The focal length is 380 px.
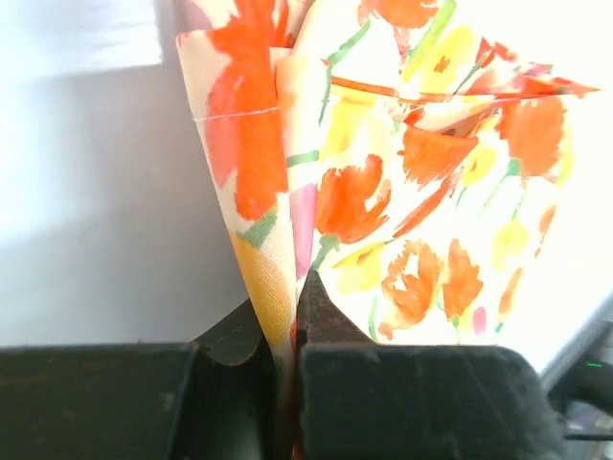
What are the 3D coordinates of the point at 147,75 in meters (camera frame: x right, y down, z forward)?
(-0.045, -0.045, 0.103)

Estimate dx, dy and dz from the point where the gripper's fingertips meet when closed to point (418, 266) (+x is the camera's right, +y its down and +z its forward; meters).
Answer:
(0.058, -0.001, 0.030)

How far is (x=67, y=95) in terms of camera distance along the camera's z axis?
0.094 m

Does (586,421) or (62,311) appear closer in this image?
(62,311)

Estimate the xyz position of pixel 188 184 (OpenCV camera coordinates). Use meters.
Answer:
(-0.039, -0.016, 0.120)

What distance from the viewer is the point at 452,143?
0.546 feet

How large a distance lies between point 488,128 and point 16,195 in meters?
0.195

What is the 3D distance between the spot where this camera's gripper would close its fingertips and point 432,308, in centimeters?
8.6

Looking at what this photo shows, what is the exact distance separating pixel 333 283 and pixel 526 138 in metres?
0.141

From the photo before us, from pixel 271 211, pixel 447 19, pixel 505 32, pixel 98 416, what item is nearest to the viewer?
pixel 98 416

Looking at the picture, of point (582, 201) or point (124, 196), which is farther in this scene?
point (582, 201)

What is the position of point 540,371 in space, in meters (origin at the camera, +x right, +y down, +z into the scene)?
(0.261, 0.153, 0.418)

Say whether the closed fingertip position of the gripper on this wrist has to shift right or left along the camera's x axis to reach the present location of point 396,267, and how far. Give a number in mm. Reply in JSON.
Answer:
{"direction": "right", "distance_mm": 45}

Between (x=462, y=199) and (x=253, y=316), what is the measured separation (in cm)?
13.5

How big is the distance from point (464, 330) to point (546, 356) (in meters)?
0.280

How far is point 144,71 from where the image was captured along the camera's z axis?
4.04 inches

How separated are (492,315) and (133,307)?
204 mm

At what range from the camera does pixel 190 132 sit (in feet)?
0.377

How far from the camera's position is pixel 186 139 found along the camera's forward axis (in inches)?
4.52

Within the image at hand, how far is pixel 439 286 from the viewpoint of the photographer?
0.635 ft

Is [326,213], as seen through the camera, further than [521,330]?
No

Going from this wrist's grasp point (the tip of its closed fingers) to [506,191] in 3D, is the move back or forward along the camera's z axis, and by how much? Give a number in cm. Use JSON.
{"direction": "forward", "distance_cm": 5.8}

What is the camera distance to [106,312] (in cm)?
11.6

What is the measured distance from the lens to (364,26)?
13.9cm

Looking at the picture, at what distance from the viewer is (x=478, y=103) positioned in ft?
0.602

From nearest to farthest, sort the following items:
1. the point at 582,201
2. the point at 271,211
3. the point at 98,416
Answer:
the point at 98,416
the point at 271,211
the point at 582,201
